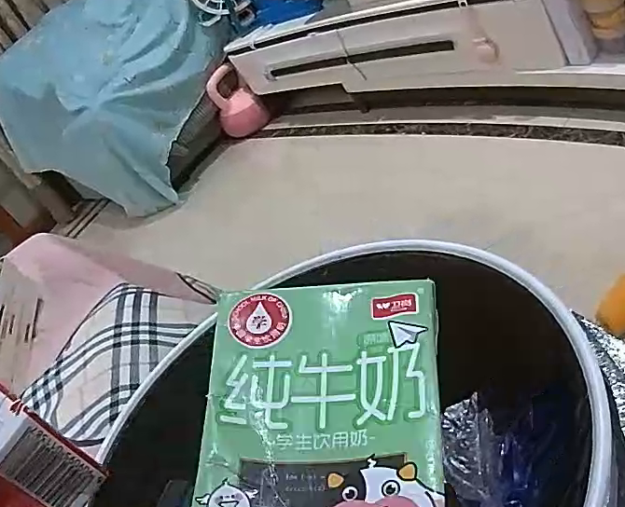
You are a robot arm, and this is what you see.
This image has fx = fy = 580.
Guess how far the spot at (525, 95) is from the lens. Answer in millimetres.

1199 mm

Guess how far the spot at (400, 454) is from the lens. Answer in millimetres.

95 mm

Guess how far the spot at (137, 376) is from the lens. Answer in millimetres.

333 mm

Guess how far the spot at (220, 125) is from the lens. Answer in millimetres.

1989 mm

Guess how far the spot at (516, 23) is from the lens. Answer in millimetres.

1055 mm

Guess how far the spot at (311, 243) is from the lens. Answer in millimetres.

1297 mm

